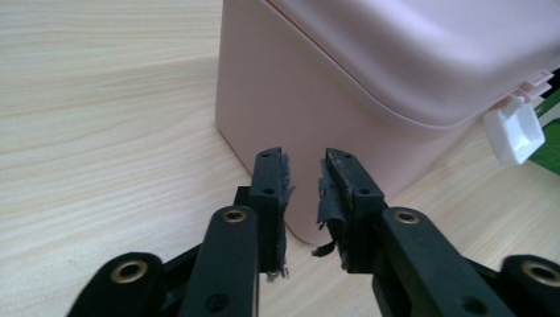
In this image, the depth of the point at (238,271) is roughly 0.056m.
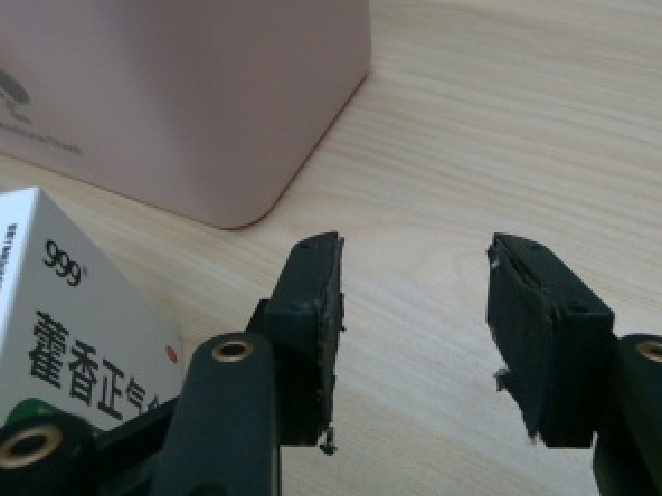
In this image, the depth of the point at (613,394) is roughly 0.066m.
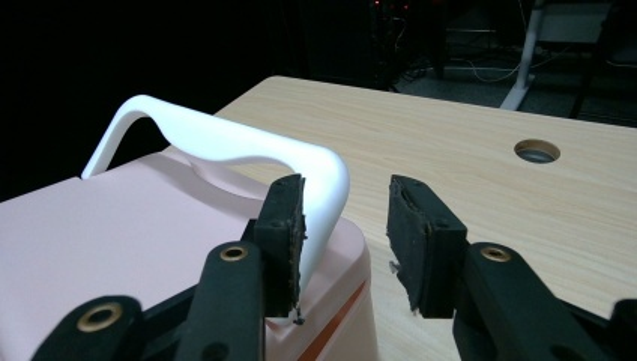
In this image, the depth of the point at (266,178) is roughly 0.470m.
